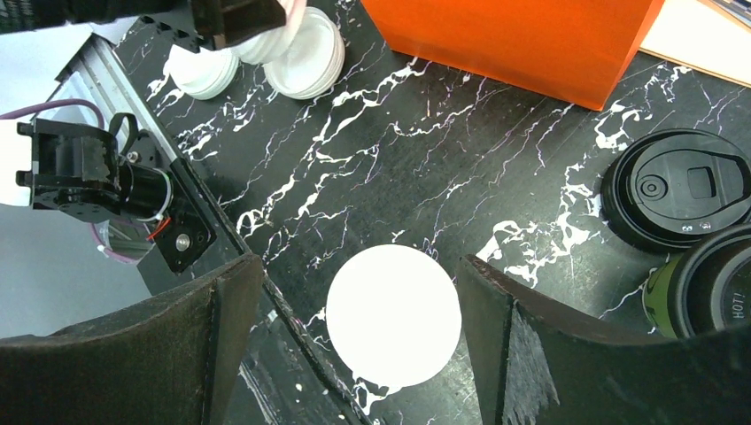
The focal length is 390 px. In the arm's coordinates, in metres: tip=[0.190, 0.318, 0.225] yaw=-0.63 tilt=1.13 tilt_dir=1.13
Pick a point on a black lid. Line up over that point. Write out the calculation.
Black lid: at (677, 181)
Spot straight below the gripper: (419, 276)
Gap right in the image ≈ 0.166 m
Gap up in the image ≈ 0.063 m
Image right, in the arm's axes = (cos(yaw), sin(yaw)) = (cos(-0.63), sin(-0.63)) = (0.808, -0.589)
Image up, in the arm's axes = (-sin(yaw), cos(yaw)) = (0.589, 0.808)
Move = gap right × image right + gap up × image up = 0.166 × (0.808, -0.589) + 0.063 × (0.589, 0.808) = (0.171, -0.047) m
Goal = tip + move = (0.190, 0.318) + (0.171, -0.047) = (0.361, 0.271) m
Length of the move = √(0.171² + (-0.047)²) = 0.177 m
Already lined up (within 0.02 m)? 0.177 ≥ 0.02, so no
